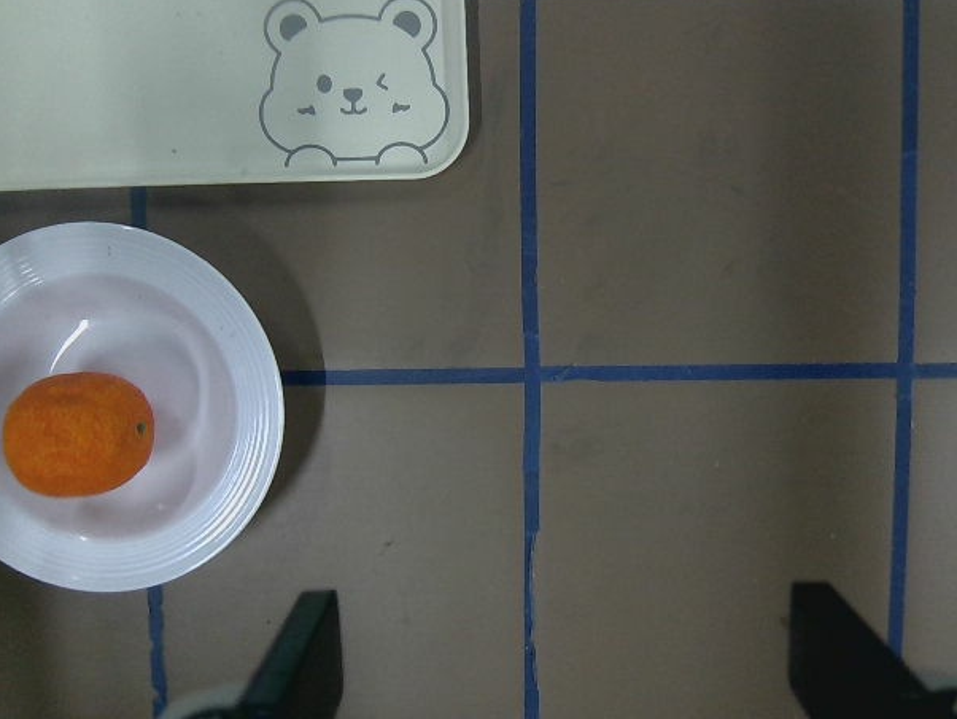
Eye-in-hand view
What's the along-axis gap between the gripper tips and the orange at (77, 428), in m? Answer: 0.244m
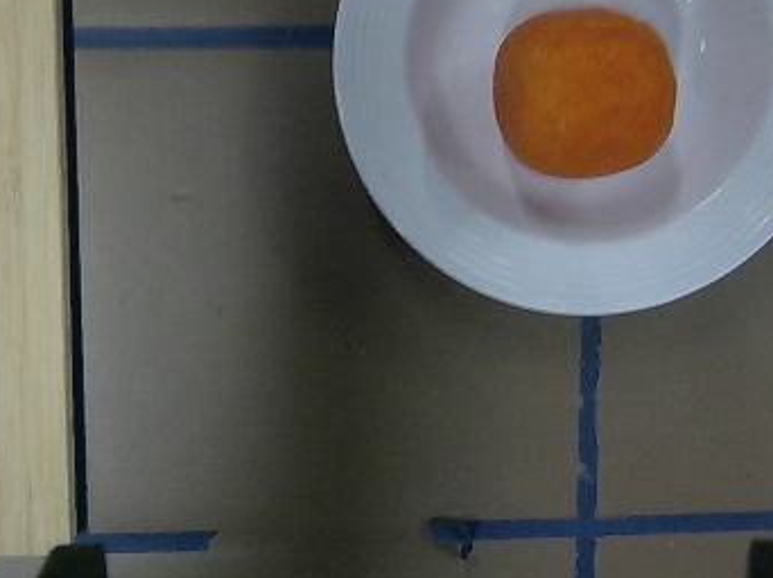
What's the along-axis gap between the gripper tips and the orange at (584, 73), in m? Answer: 0.257m
